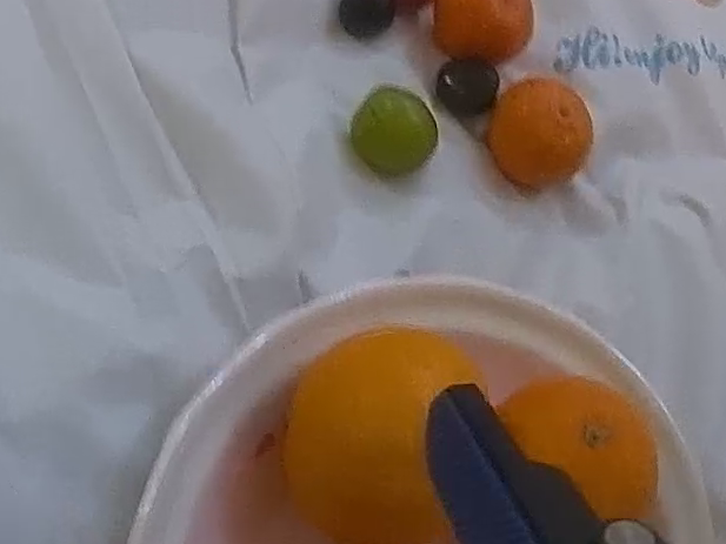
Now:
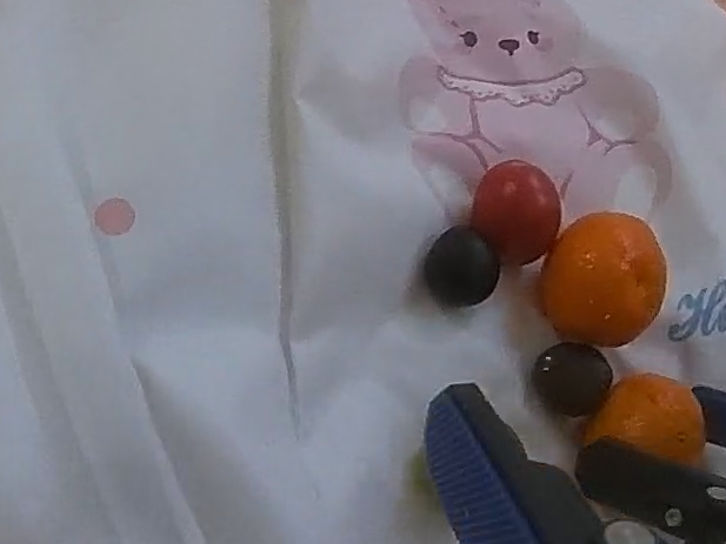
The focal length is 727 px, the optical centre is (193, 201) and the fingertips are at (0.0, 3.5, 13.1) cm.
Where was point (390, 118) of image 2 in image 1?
out of view
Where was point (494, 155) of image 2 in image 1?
out of view
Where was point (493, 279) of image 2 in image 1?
[392, 16]
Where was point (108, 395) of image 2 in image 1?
[110, 72]
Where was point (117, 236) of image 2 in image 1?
out of view
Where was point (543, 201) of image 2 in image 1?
out of view
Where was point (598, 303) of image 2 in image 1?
[476, 18]
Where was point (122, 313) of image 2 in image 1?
[118, 23]
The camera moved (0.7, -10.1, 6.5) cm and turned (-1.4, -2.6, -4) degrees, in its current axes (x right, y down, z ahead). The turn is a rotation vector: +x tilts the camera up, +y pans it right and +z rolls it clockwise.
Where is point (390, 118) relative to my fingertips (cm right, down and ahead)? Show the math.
Same point in image 1: out of view, so can't triangulate
Depth ≈ 22.8 cm
Right of the camera ≈ 6.3 cm
Down from the camera ≈ -2.7 cm
From the fingertips = (right, down, depth) - fingertips = (6.3, -2.7, 22.8) - (0.0, 3.5, 13.1) = (6.3, -6.2, 9.7) cm
Between the fingers? no
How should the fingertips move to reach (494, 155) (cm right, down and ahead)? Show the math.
Same point in image 1: out of view, so can't triangulate
Depth ≈ 23.3 cm
Right of the camera ≈ 10.3 cm
Down from the camera ≈ -1.6 cm
From the fingertips = (right, down, depth) - fingertips = (10.3, -1.6, 23.3) - (0.0, 3.5, 13.1) = (10.3, -5.1, 10.2) cm
Between the fingers? no
